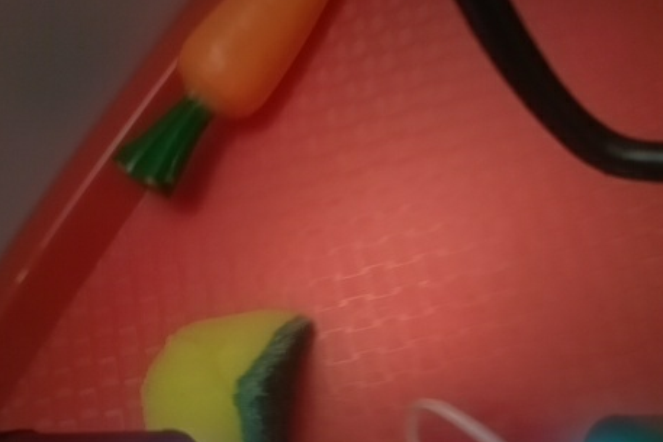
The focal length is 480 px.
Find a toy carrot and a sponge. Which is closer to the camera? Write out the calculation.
Toy carrot: pixel (234, 60), depth ≈ 13.5 cm
Sponge: pixel (221, 381), depth ≈ 11.1 cm
Comparison: 11.1 < 13.5
Closer: sponge
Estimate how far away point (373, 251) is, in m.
0.149
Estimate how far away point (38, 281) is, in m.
0.145
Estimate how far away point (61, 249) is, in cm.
14.6
